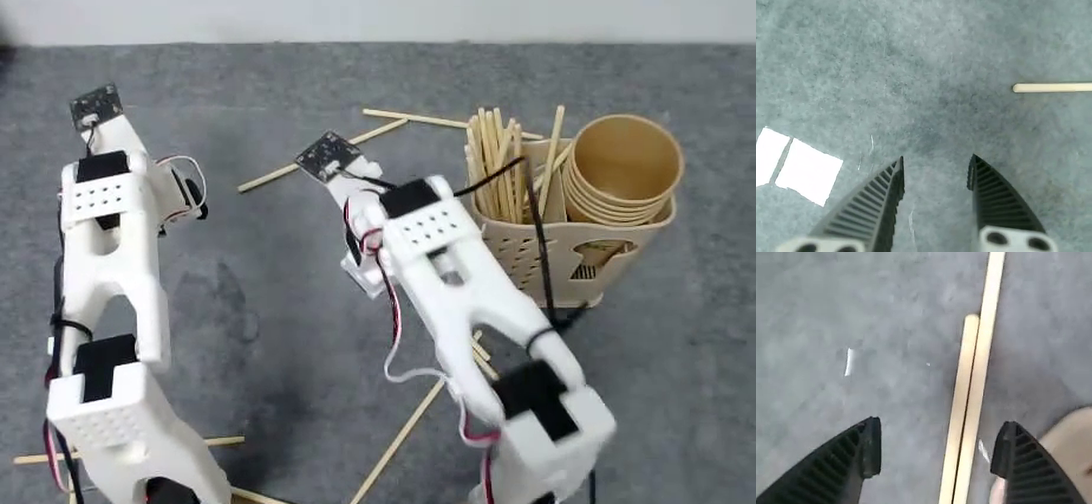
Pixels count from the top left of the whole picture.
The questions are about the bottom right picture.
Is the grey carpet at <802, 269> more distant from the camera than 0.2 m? no
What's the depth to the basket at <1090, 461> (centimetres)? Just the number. 15.1
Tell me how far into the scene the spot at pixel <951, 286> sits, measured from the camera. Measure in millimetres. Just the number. 153
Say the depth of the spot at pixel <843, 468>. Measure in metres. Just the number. 0.106
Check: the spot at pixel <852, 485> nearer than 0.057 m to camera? no
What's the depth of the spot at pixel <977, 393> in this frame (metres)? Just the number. 0.164
